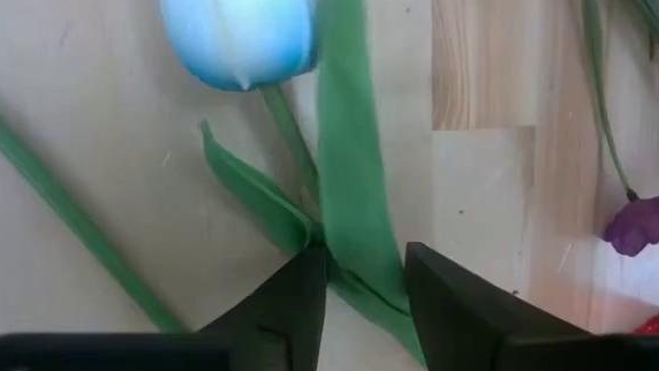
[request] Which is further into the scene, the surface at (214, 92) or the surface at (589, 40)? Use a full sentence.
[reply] Comparing how far the surface at (214, 92) and the surface at (589, 40) are from the camera, the farther is the surface at (589, 40).
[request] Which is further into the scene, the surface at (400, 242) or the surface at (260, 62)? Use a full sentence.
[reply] Comparing how far the surface at (400, 242) and the surface at (260, 62) are from the camera, the farther is the surface at (400, 242).
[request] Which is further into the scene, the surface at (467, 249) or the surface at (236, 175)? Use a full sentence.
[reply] Comparing how far the surface at (467, 249) and the surface at (236, 175) are from the camera, the farther is the surface at (467, 249).
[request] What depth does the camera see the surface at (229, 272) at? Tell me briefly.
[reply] The scene depth at the surface at (229, 272) is 9.9 cm.
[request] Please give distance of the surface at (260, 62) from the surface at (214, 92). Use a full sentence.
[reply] A string stretched from the surface at (260, 62) to the surface at (214, 92) would measure 2.8 cm.
